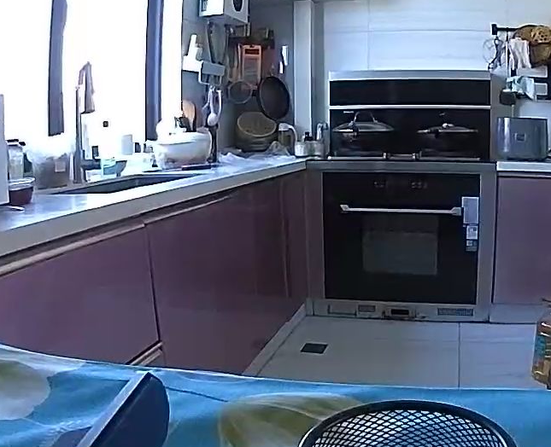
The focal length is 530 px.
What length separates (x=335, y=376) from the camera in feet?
6.37

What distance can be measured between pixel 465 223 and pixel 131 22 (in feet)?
5.94

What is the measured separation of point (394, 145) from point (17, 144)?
1.75 metres

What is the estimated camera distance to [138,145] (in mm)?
2253

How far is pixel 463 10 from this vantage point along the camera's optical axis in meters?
2.62

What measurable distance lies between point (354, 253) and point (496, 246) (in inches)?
26.54

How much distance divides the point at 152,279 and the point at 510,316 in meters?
1.77

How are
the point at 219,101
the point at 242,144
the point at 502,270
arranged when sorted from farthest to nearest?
the point at 242,144 → the point at 219,101 → the point at 502,270

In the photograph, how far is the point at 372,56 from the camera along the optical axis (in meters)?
2.82

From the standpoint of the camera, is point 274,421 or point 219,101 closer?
point 274,421

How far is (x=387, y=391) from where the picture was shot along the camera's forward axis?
1.259ft

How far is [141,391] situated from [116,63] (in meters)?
2.33

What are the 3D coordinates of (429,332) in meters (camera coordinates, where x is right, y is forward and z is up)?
(0.694, 2.292, -0.502)

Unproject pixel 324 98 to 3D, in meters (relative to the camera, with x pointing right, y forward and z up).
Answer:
(0.266, 2.936, 0.715)

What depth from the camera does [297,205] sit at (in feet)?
8.13

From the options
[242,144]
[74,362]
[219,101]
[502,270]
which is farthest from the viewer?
[242,144]

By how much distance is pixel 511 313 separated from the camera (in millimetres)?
2285

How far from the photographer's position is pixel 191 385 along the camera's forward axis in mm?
418

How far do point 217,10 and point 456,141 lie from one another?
1361mm

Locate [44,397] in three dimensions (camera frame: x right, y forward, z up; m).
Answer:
(-0.206, 0.408, -0.147)

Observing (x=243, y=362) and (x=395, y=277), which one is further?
(x=395, y=277)

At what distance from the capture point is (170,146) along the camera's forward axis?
7.183 feet
